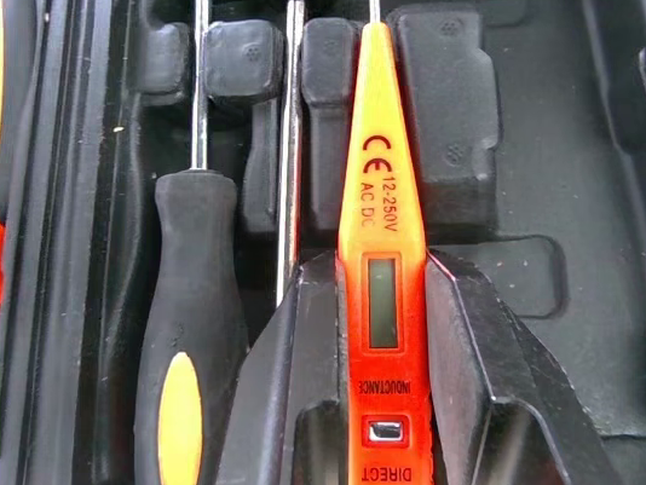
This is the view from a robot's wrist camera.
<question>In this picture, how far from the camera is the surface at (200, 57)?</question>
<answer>about 11.7 centimetres</answer>
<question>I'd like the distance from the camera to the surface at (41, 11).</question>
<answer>about 11.8 centimetres</answer>
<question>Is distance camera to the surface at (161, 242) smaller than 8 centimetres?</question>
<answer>no</answer>
